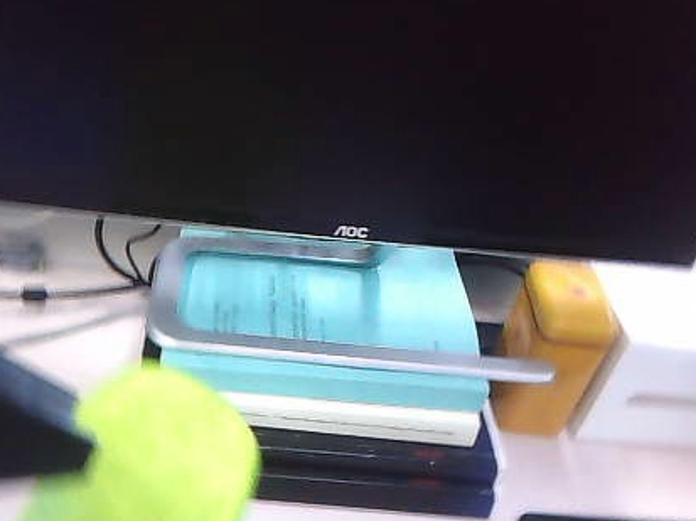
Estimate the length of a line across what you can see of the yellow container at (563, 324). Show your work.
Physical span: about 8.5 cm
Opposite edges: (504, 329), (595, 369)
Span in the image = sqrt((595 - 504)^2 + (369 - 329)^2) = 99 px
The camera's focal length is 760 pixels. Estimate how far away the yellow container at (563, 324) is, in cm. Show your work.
Depth = focal length * physical span / span in the image = 760 * 8.5 / 99 = 65.3 cm
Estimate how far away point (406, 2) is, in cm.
44.8
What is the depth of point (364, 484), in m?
0.597
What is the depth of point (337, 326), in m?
0.619
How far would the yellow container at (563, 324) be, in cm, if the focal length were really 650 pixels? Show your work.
Depth = focal length * physical span / span in the image = 650 * 8.5 / 99 = 55.8 cm
